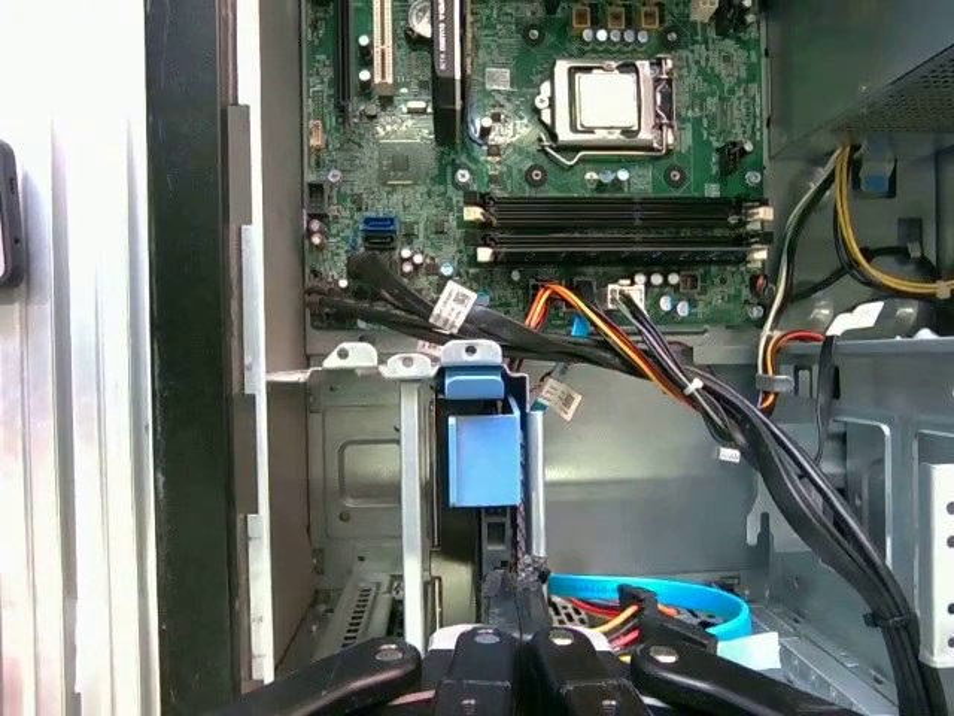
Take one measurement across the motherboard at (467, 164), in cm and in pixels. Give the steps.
True size: about 24.4 cm
Opposite edges: (307, 164), (762, 164)
Apparent size = 762 - 307 = 455 px
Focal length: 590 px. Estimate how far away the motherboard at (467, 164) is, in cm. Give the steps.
Distance from the camera = focal length * true size / apparent size = 590 * 24.4 / 455 = 31.6 cm
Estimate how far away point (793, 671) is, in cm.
24.3
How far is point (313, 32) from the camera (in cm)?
30.5
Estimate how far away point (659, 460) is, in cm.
33.6
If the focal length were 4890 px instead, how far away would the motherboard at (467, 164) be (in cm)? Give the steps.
Distance from the camera = focal length * true size / apparent size = 4890 * 24.4 / 455 = 262.2 cm
